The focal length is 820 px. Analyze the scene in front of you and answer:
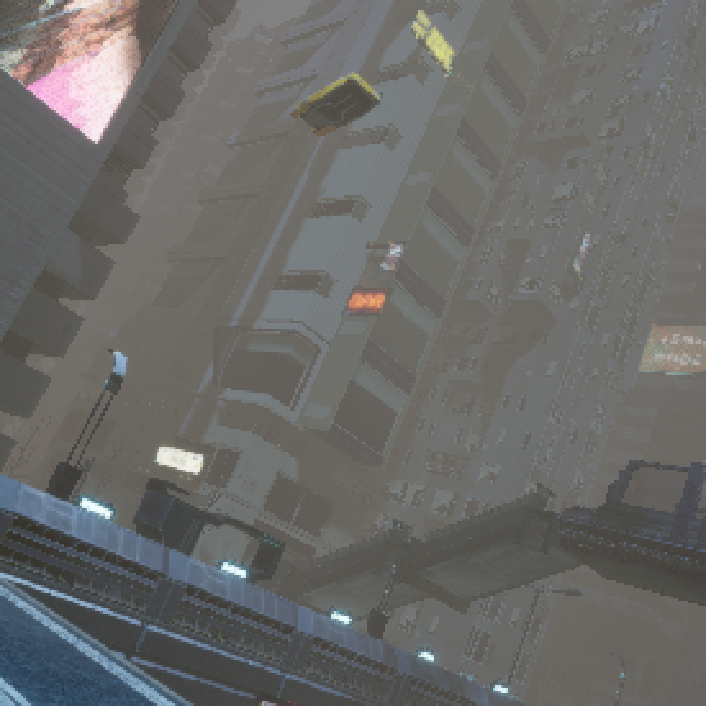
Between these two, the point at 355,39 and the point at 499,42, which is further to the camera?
the point at 355,39

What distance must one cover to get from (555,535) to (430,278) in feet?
83.1

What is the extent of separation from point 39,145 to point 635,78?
194 feet

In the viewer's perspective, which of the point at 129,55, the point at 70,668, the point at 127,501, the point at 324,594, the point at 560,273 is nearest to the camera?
the point at 70,668

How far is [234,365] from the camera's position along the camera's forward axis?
5581 centimetres

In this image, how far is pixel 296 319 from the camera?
5288 cm

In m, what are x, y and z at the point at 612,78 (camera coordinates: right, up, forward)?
(23.73, 25.15, 75.33)

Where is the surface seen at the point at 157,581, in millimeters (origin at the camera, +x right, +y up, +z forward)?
(-5752, -6736, 24208)

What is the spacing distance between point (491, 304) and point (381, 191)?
56.1 ft

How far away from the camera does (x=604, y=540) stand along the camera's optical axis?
31.5 metres

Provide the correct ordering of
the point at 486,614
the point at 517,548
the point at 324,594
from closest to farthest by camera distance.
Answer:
the point at 517,548 → the point at 324,594 → the point at 486,614

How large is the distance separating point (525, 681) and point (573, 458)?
688 inches

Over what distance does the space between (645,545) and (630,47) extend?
60.0 m

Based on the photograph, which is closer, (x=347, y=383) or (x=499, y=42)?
(x=347, y=383)

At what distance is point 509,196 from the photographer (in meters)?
73.8

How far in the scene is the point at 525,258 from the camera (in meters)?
71.4

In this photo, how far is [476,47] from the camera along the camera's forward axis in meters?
60.6

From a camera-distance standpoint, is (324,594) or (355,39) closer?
(324,594)

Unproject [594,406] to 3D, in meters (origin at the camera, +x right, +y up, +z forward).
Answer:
(19.77, -4.39, 67.55)

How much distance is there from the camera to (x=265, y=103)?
73.0m

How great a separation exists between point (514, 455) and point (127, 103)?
1573 inches

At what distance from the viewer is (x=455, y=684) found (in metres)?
34.9

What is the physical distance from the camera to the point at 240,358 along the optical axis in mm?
55871
